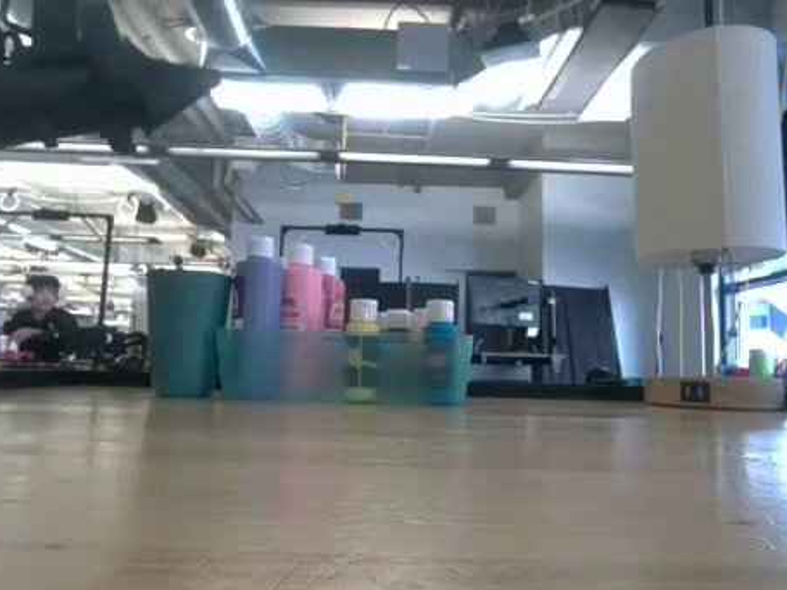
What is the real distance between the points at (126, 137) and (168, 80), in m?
0.109
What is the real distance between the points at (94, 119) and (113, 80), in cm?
8.0
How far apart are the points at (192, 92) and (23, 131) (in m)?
0.127
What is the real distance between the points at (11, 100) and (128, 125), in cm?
9.0
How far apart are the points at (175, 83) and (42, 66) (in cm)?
9.2
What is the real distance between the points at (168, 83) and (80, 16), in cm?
9.6
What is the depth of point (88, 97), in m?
0.420
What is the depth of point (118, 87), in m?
0.371
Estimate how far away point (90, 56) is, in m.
0.363
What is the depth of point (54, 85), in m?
0.409
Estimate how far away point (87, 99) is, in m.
0.420
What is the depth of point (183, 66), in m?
0.460
